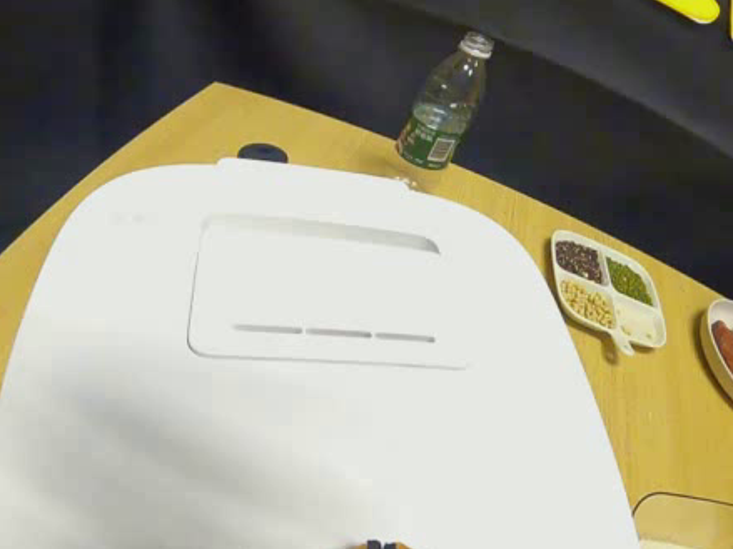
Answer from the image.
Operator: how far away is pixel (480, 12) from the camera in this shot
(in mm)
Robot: 566 millimetres
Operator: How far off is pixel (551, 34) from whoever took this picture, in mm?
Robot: 565 millimetres
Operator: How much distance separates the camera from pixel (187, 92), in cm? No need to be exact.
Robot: 71 centimetres
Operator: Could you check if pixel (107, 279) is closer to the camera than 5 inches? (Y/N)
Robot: N
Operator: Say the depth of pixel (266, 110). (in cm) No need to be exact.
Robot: 61 centimetres
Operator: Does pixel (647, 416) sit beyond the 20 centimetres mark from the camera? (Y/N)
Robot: Y
